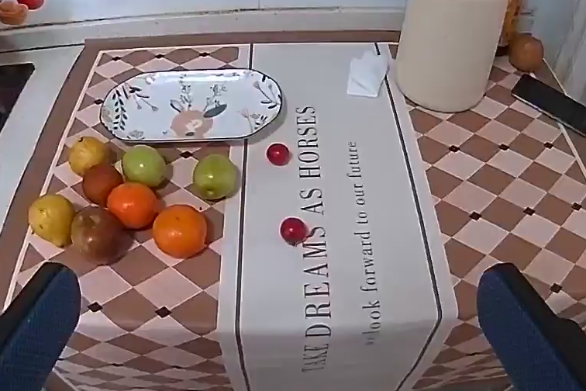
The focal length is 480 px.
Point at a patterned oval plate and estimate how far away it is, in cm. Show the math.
Pixel: (232, 104)
Opposite edges: (100, 108), (282, 103)
Apparent size = sqrt((282 - 100)^2 + (108 - 103)^2) = 182 px
Actual size: about 28.3 cm
Depth = focal length * actual size / apparent size = 480 * 28.3 / 182 = 74.6 cm
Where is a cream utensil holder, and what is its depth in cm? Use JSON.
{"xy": [451, 27], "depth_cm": 63.0}
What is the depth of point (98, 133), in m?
0.709
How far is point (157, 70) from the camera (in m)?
0.820
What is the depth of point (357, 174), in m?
0.645
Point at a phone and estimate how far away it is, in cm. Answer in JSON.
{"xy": [529, 87], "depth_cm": 76.1}
